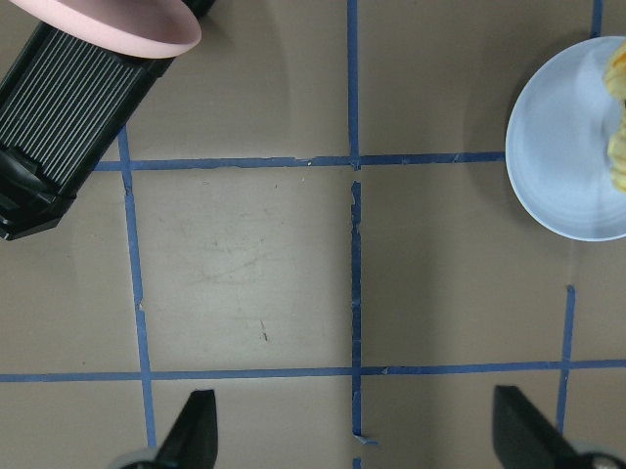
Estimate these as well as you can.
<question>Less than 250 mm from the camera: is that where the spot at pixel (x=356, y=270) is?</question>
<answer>no</answer>
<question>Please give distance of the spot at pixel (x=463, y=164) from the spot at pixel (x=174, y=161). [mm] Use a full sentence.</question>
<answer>The real-world distance between the spot at pixel (x=463, y=164) and the spot at pixel (x=174, y=161) is approximately 303 mm.</answer>
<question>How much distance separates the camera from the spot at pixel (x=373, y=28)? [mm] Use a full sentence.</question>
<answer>Relative to the camera, the spot at pixel (x=373, y=28) sits at a depth of 452 mm.</answer>
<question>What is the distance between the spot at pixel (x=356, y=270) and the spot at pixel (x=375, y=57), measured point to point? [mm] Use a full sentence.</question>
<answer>The real-world distance between the spot at pixel (x=356, y=270) and the spot at pixel (x=375, y=57) is approximately 223 mm.</answer>
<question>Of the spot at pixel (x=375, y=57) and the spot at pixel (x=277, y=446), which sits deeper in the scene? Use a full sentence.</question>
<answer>Out of the spot at pixel (x=375, y=57) and the spot at pixel (x=277, y=446), the one further from the camera is the spot at pixel (x=277, y=446).</answer>
